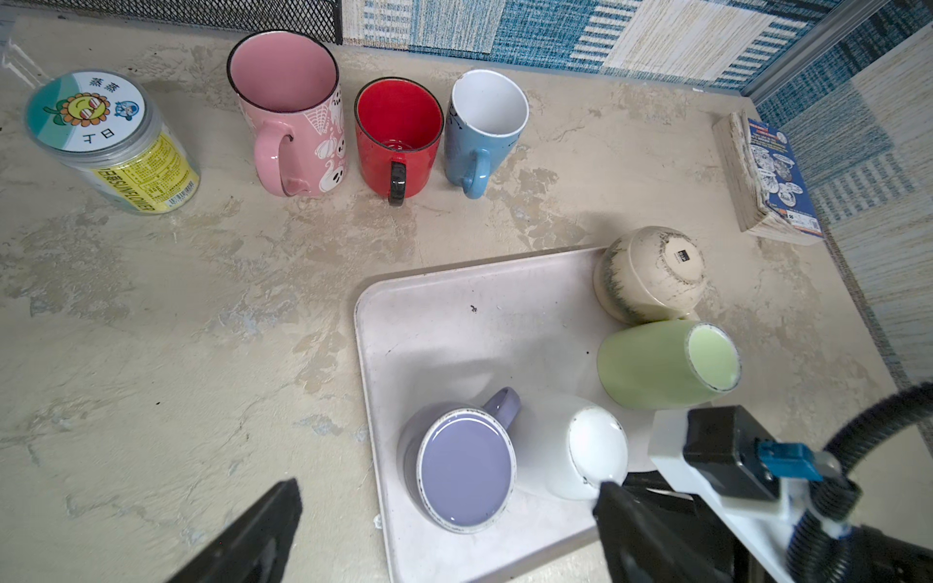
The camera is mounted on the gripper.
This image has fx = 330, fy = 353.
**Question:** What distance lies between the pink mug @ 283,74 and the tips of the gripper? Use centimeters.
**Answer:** Approximately 35.5 cm.

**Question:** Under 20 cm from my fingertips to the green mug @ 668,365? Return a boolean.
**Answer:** False

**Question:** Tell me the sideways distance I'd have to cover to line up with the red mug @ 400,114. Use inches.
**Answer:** Left: 1.9 in.

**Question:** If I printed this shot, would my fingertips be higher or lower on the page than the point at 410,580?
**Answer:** Higher.

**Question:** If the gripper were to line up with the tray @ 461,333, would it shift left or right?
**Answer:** Right.

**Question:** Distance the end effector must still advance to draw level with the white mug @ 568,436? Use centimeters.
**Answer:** Approximately 9.8 cm.

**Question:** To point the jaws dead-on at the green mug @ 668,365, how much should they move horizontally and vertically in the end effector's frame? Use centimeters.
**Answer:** Right: 20.2 cm; down: 10.6 cm.

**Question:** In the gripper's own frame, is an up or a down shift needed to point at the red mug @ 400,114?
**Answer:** Up.

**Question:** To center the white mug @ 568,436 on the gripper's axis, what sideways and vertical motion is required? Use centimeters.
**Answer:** Right: 8.8 cm; down: 10.7 cm.

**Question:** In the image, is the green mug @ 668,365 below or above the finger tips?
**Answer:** Above.

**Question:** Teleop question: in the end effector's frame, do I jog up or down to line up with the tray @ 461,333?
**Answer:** Down.

